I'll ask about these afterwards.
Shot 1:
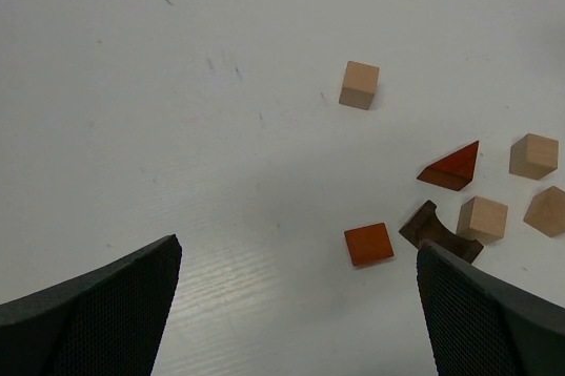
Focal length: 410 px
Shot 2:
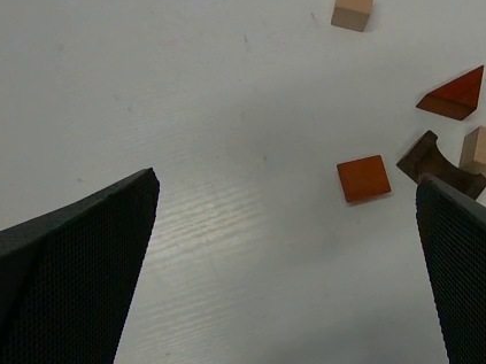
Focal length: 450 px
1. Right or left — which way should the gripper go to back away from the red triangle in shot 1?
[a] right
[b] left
[b]
